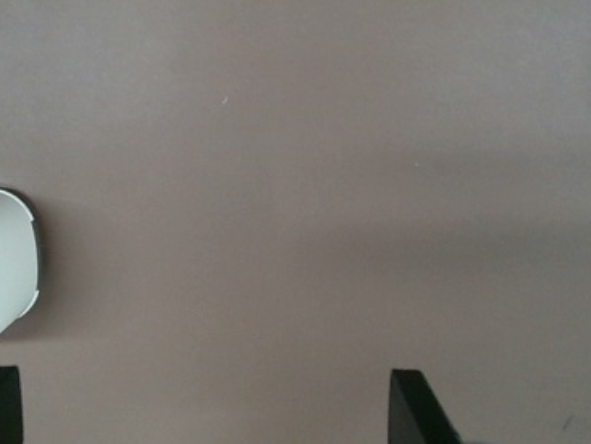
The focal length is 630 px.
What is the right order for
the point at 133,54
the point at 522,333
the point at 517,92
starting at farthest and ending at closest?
the point at 522,333, the point at 517,92, the point at 133,54

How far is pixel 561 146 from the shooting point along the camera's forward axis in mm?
629

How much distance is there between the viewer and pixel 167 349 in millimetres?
635

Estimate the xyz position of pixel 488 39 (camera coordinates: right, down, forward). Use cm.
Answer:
(18.5, -17.6, 60.4)

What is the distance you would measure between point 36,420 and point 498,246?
1.641 ft

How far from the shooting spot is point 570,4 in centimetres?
60.5

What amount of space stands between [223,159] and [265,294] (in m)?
0.142

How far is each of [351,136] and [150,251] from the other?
0.744 feet

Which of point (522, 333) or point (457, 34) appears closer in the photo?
point (457, 34)

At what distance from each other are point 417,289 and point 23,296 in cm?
38.2

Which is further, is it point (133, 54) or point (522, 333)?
point (522, 333)

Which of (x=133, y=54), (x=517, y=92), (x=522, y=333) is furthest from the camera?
(x=522, y=333)

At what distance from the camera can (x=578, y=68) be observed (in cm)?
61.7

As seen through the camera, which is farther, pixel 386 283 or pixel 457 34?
pixel 386 283

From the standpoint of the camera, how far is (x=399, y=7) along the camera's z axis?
0.592 metres

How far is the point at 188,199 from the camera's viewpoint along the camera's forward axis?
60.9 cm

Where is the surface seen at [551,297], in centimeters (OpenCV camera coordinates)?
(25.5, 7.5, 65.7)

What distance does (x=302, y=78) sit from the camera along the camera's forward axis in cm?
59.7

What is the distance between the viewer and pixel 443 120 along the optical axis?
61.5 centimetres

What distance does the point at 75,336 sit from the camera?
0.625 m

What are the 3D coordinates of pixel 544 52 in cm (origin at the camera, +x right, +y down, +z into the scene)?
(24.0, -16.4, 61.1)

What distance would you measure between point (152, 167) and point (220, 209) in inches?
3.07

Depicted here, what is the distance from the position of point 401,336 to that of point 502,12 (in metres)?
0.333
